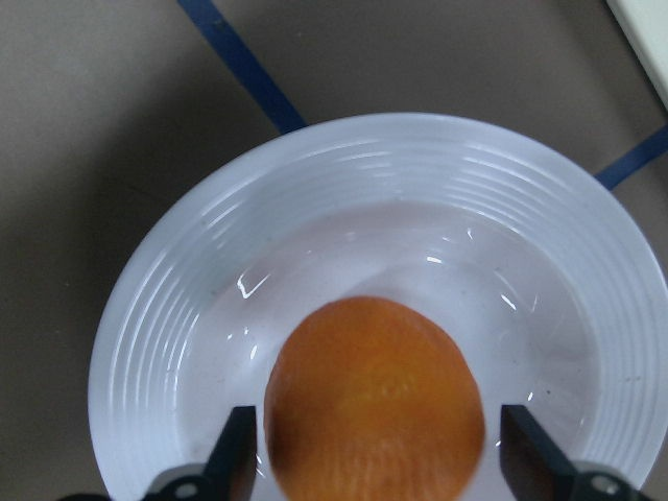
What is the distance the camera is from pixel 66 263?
0.196m

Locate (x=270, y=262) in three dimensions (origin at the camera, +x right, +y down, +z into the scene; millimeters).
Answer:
(-24, 4, 179)

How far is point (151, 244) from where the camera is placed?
162mm

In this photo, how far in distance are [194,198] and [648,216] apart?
189 millimetres

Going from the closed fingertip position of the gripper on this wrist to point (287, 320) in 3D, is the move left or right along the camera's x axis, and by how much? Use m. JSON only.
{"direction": "left", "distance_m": 0.032}

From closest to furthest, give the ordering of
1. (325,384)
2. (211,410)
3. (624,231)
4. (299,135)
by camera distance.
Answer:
(325,384) < (299,135) < (624,231) < (211,410)

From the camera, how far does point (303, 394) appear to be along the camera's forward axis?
0.444ft

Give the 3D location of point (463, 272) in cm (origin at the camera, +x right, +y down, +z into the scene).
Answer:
(5.1, 0.8, 19.3)

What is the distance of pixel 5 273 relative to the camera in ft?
0.641

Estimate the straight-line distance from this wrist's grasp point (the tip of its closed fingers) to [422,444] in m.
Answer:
0.037

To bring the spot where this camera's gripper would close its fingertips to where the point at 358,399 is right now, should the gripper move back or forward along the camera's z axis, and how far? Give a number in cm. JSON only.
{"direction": "back", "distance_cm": 3.1}

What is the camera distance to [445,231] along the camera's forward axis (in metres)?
0.181

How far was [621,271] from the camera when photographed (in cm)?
18.1

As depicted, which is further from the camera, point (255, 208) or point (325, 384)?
point (255, 208)

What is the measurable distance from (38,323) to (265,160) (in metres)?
0.126

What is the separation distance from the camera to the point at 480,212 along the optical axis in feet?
0.574

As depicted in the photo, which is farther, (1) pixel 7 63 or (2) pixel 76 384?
(2) pixel 76 384

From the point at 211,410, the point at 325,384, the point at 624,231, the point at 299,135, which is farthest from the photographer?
the point at 211,410

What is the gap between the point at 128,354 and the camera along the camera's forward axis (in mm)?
174

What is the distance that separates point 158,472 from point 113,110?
0.141 meters

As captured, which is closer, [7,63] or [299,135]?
[299,135]

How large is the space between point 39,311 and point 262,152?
123 mm

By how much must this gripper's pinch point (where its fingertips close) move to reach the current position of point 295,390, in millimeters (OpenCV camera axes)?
(-24, -18, -23)

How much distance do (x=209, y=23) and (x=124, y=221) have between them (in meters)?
0.083

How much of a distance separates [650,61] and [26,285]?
0.266 meters

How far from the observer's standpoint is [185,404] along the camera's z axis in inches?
7.44

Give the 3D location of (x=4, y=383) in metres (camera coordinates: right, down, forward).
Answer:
(-0.143, 0.056, 0.207)
